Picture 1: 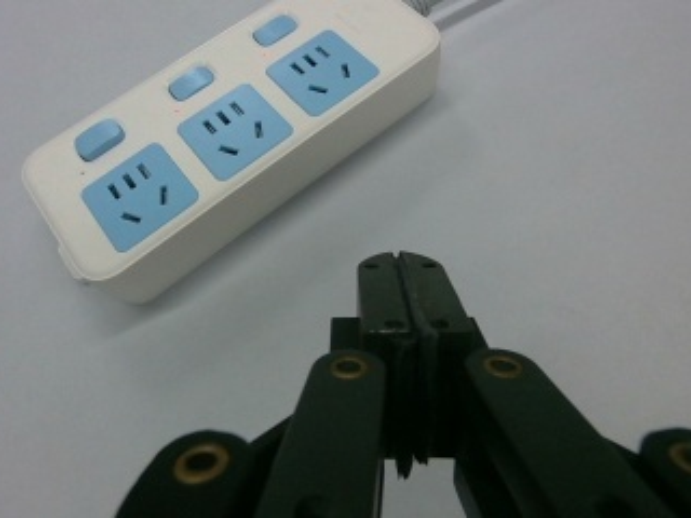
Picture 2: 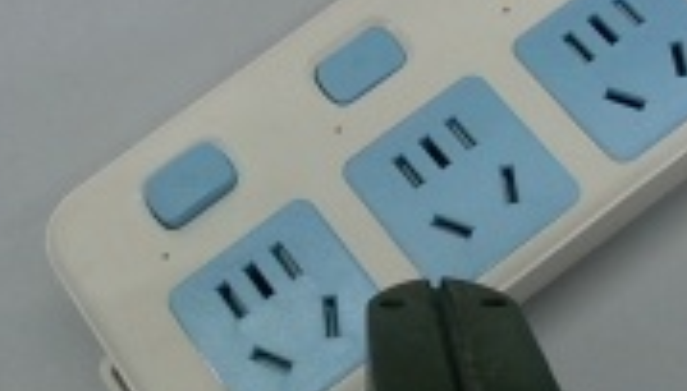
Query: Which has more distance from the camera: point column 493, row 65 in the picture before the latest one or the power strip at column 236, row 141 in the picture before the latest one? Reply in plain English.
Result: Ranking the power strip at column 236, row 141 in the picture before the latest one and point column 493, row 65 in the picture before the latest one by depth, the farther comes out as point column 493, row 65 in the picture before the latest one.
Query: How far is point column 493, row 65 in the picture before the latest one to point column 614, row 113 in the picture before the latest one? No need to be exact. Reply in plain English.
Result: Measured in 3D, the distance from point column 493, row 65 in the picture before the latest one to point column 614, row 113 in the picture before the latest one is 6 cm.
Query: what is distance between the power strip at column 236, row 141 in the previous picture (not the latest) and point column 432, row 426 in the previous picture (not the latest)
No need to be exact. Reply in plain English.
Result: Measured point to point, the power strip at column 236, row 141 in the previous picture (not the latest) and point column 432, row 426 in the previous picture (not the latest) are 13 cm apart.
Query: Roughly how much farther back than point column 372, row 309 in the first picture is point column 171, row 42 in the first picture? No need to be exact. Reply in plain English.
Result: The depth of point column 171, row 42 in the first picture minus the depth of point column 372, row 309 in the first picture comes out to 16 cm.
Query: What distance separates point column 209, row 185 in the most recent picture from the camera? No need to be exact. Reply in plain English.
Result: Point column 209, row 185 in the most recent picture appears at a camera distance of 17 cm.
